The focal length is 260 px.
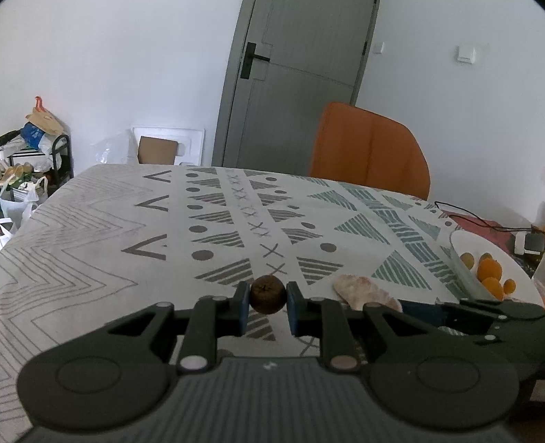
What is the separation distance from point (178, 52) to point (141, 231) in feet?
4.744

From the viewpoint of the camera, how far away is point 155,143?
4.555ft

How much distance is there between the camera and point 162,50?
3.770 feet

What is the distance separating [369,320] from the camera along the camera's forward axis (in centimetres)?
8.4

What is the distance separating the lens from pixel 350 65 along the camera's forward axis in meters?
1.448

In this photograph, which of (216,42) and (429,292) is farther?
(216,42)

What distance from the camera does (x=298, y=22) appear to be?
1228 mm

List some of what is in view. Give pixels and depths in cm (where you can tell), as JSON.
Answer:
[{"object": "small brown round fruit", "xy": [268, 297], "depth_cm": 13.3}, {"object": "orange chair", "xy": [368, 152], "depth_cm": 75.8}, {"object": "plate", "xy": [458, 259], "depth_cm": 24.9}, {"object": "black cable", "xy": [500, 229]}, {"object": "grey door", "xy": [293, 83], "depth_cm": 144.4}, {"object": "peeled orange segment", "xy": [362, 291], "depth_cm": 20.3}]

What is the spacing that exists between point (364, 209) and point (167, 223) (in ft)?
0.940

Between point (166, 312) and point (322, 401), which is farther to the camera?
point (166, 312)

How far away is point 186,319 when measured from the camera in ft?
0.297

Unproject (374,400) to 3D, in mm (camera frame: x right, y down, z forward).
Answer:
(23, 39, 43)

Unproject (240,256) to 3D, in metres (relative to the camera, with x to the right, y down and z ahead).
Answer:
(-0.029, 0.031, 0.226)

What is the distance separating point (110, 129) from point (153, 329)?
168.3 centimetres

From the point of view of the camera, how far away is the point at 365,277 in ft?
0.724

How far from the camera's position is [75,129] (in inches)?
47.56

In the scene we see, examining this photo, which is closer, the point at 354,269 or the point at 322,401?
the point at 322,401

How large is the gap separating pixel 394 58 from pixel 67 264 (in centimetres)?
170.6
